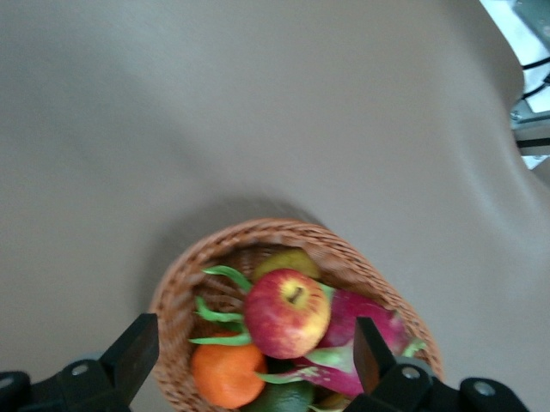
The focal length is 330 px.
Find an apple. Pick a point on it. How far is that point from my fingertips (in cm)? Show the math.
Where the fingertips would meet: at (256, 335), depth ≈ 16.4 cm
Apple: at (287, 306), depth ≈ 25.7 cm
Ahead = object depth − fingertip depth = 25.7 − 16.4 = 9.3 cm
Right of the fingertips ≈ 1.8 cm
Down from the fingertips ≈ 1.3 cm
Total distance = √(ahead² + right² + down²) = √(9.3² + 1.8² + 1.3²) = 9.6 cm
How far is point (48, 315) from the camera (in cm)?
34.9
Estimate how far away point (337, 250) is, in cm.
32.6
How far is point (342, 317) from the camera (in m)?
0.293
